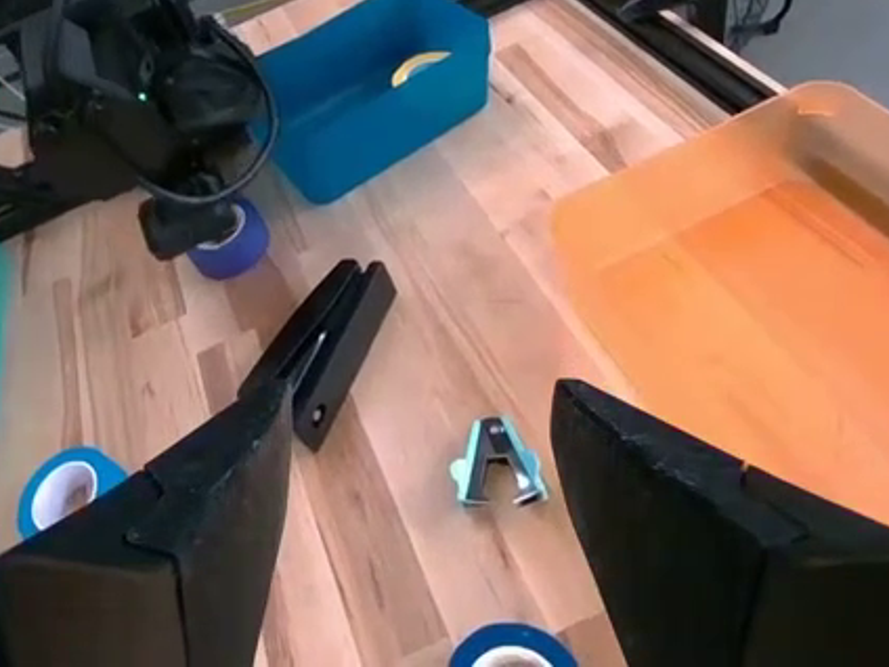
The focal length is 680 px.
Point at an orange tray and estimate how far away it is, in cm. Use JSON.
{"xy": [795, 259], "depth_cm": 39.1}
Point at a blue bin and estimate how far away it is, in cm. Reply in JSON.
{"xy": [357, 122], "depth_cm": 49.1}
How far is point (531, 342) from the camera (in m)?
0.405
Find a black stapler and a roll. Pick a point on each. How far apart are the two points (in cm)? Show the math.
Black stapler: at (315, 355), depth ~ 41.0 cm
Roll: at (76, 477), depth ~ 40.6 cm
Offset across the image ~ 16.1 cm
Depth offset = 41.0 - 40.6 = 0.4 cm
Total distance = sqrt(offset across the image**2 + depth offset**2) = sqrt(16.1**2 + 0.4**2) = 16.1 cm
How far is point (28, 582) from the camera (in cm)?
3.8
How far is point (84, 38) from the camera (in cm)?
32.5
